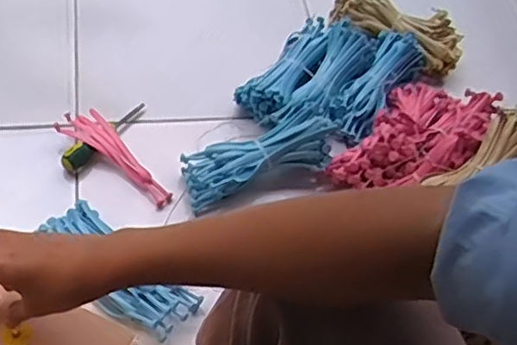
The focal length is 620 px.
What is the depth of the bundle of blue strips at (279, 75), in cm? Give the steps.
Edge pixels: (242, 111), (328, 25)
Actual span ≈ 19.1 cm
Apparent span = √((328 - 242)² + (111 - 25)²) = 122 px
Depth = focal length × actual span / apparent span = 620 × 19.1 / 122 = 97.1 cm
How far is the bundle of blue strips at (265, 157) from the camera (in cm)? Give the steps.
Edge pixels: (184, 185), (337, 127)
Actual span ≈ 22.6 cm
Apparent span = √((337 - 184)² + (185 - 127)²) = 164 px
Depth = focal length × actual span / apparent span = 620 × 22.6 / 164 = 85.4 cm
